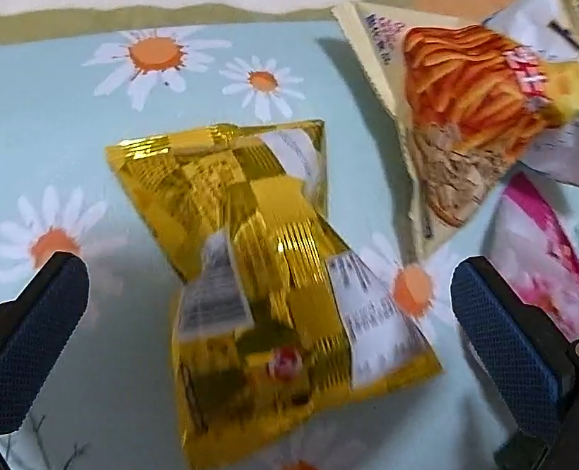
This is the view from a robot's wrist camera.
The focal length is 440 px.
Need the farther of pixel <214, 48> and pixel <490, 102> from the camera.
Answer:
Pixel <214, 48>
depth check: pixel <465, 159> beyond pixel <338, 162>?
Answer:
No
Is pixel <158, 394> at a shallower depth than pixel <196, 414>?
Answer:
No
How far does the camera sit from pixel <232, 295>, in centimeters?
Answer:
11.9cm
Any idea how far pixel <214, 48> is from pixel <158, 394>, in centimeters?
Answer:
15.1cm
